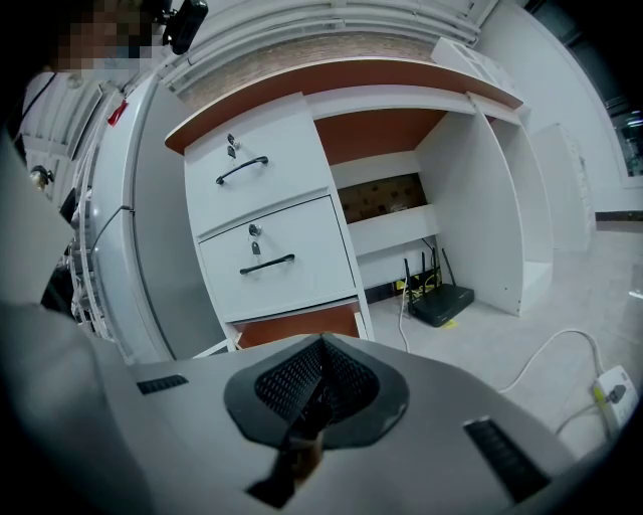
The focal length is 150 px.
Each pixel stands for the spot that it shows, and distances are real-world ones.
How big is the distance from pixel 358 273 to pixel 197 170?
0.412 meters

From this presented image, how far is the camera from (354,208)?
795 millimetres

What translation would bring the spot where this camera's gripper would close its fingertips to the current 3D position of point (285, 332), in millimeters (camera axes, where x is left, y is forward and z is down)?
(77, 214, 116)

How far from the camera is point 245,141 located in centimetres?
24.4

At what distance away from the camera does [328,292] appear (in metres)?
0.276

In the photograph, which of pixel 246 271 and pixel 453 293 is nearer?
pixel 246 271

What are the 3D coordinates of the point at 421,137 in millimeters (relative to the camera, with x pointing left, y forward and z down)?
(-419, 472, -513)

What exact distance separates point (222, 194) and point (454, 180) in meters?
0.742

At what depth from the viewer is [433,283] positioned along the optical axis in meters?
0.708

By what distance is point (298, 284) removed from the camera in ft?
0.908

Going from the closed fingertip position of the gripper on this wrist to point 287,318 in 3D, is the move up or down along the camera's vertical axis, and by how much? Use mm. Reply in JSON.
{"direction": "down", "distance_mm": 74}

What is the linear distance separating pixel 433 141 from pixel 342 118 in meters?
0.468

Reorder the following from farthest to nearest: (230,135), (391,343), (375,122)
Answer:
(391,343)
(375,122)
(230,135)

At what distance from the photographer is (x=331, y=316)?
30.1 centimetres

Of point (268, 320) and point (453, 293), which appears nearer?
point (268, 320)

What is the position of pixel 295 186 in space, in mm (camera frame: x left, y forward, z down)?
(47, 251, -126)

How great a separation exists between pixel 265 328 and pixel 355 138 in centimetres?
60.9

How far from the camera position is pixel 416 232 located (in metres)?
0.640

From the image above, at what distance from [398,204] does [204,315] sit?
3.750 ft

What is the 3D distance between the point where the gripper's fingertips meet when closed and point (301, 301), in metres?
0.179

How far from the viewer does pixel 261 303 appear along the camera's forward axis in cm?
28.4

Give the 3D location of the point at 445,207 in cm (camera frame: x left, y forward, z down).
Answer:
(-53.0, 53.1, -21.8)

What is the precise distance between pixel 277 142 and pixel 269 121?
64 millimetres

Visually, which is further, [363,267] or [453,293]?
[363,267]

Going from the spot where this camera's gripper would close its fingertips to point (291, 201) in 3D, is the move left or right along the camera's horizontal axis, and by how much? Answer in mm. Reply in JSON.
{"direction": "left", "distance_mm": 48}

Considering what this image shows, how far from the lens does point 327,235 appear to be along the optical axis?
265 millimetres

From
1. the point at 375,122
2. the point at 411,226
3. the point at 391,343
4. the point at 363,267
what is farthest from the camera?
the point at 363,267
